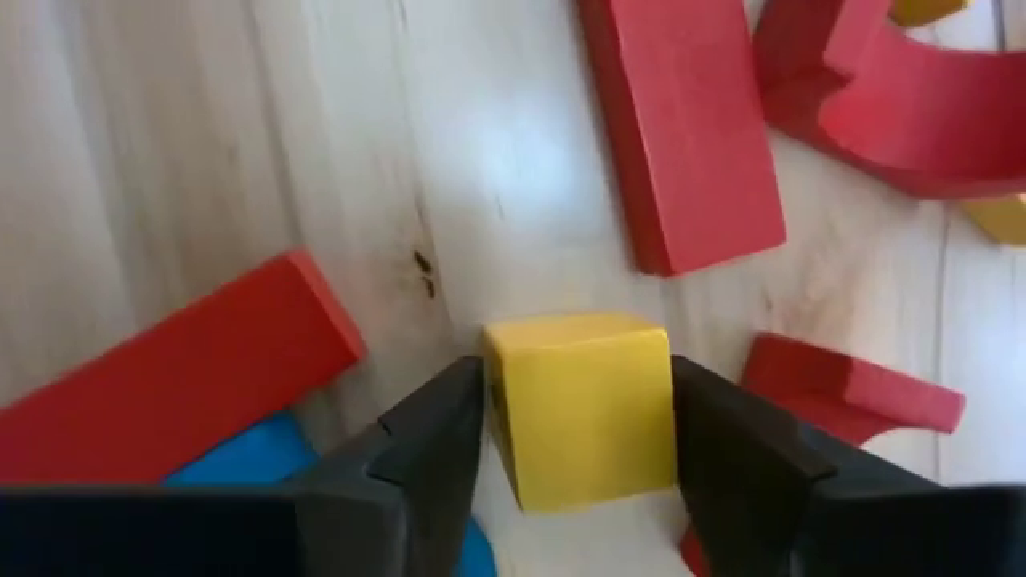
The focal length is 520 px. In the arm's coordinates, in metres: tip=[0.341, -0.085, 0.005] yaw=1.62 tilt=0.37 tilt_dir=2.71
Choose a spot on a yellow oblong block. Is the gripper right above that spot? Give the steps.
Yellow oblong block: pixel (581, 404)
Where the gripper would land: (571, 378)
Offset right in the image: about -0.004 m
Offset up in the image: about 0.000 m
Image right, in the arm's axes = (cos(yaw), sin(yaw)) = (cos(1.62), sin(1.62)) = (-0.049, 0.999)
Image up, in the arm's axes = (-sin(yaw), cos(yaw)) = (-0.999, -0.049)
Move = offset right * image right + offset up * image up = -0.004 * (-0.049, 0.999) + 0.000 * (-0.999, -0.049) = (0.000, -0.004) m
New position = tip + move = (0.341, -0.085) + (0.000, -0.004) = (0.341, -0.089) m
Distance to move = sqrt(0.000^2 + (-0.004)^2) = 0.004 m
Lined up (within 0.02 m)? 0.004 < 0.02, so yes
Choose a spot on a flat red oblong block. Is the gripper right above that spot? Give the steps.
Flat red oblong block: pixel (680, 119)
Where the gripper would land: (571, 378)
Offset right in the image: about 0.021 m
Offset up in the image: about 0.053 m
Image right, in the arm's axes = (cos(yaw), sin(yaw)) = (cos(1.62), sin(1.62)) = (-0.049, 0.999)
Image up, in the arm's axes = (-sin(yaw), cos(yaw)) = (-0.999, -0.049)
Move = offset right * image right + offset up * image up = 0.021 * (-0.049, 0.999) + 0.053 * (-0.999, -0.049) = (-0.054, 0.018) m
New position = tip + move = (0.341, -0.085) + (-0.054, 0.018) = (0.287, -0.067) m
Distance to move = sqrt((-0.054)^2 + 0.018^2) = 0.057 m
Lined up (within 0.02 m)? 0.057 >= 0.02, so no
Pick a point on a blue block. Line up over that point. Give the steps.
Blue block: pixel (239, 454)
Where the gripper would land: (571, 378)
Offset right in the image: about -0.064 m
Offset up in the image: about -0.011 m
Image right, in the arm's axes = (cos(yaw), sin(yaw)) = (cos(1.62), sin(1.62)) = (-0.049, 0.999)
Image up, in the arm's axes = (-sin(yaw), cos(yaw)) = (-0.999, -0.049)
Move = offset right * image right + offset up * image up = -0.064 * (-0.049, 0.999) + (-0.011) * (-0.999, -0.049) = (0.014, -0.063) m
New position = tip + move = (0.341, -0.085) + (0.014, -0.063) = (0.355, -0.148) m
Distance to move = sqrt(0.014^2 + (-0.063)^2) = 0.065 m
Lined up before the move (within 0.02 m)? 0.065 >= 0.02, so no
